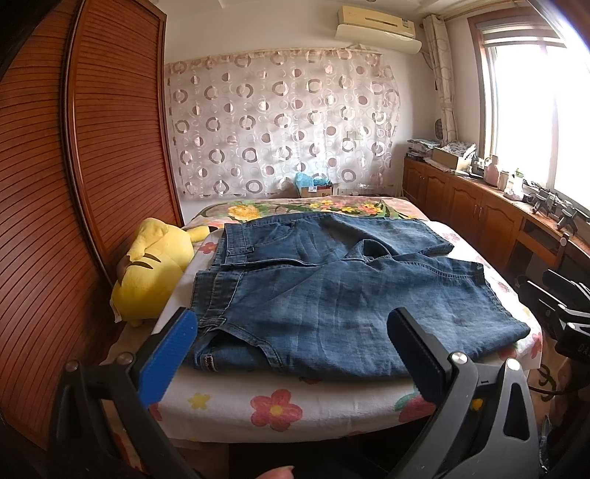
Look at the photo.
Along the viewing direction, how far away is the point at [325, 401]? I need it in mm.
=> 193 mm
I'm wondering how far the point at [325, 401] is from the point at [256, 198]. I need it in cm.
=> 214.6 cm
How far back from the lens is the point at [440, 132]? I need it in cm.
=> 182.6 cm
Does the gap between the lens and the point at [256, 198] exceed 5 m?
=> no
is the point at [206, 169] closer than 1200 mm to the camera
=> no
